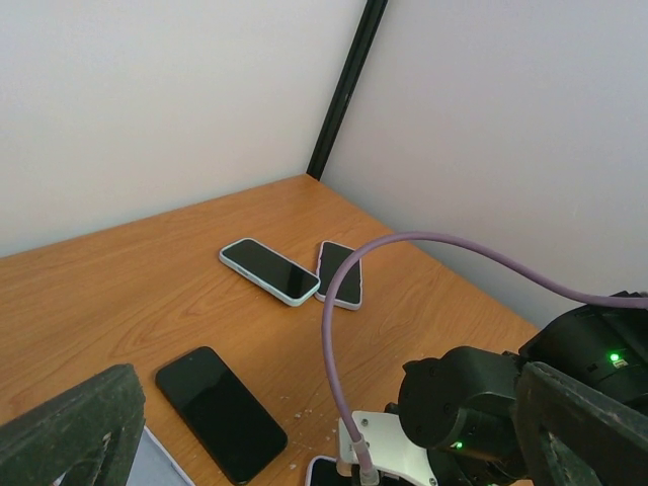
[request] For this photo, is pixel (170, 144) or the phone at (322, 471) closer to the camera?
[reply] the phone at (322, 471)
[request] How far from the camera would you say pixel (327, 278) is (metres)?
[reply] 0.63 meters
[request] pixel (108, 417) further than 0.2 meters from cam
[reply] nope
[request] Find the distance between pixel (537, 254) and the camera. [metres]
[reply] 0.76 meters
[request] how far is pixel (170, 144) from the phone at (322, 471) in real life
[metres]
[reply] 0.48 meters
[request] Is pixel (299, 261) less than 0.38 meters away from where the picture was taken?
[reply] nope
